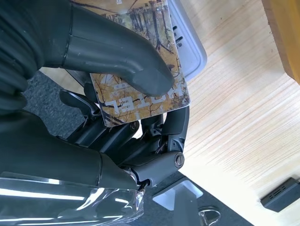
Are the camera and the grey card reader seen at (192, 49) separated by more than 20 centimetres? no
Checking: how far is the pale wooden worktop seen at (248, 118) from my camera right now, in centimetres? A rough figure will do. Around 23 centimetres.
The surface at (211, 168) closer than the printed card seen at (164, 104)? no
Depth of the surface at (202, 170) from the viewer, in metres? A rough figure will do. Approximately 0.26 metres.
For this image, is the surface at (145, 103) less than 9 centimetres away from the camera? no
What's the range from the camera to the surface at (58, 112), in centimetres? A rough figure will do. The camera is 103 centimetres from the surface at (58, 112).
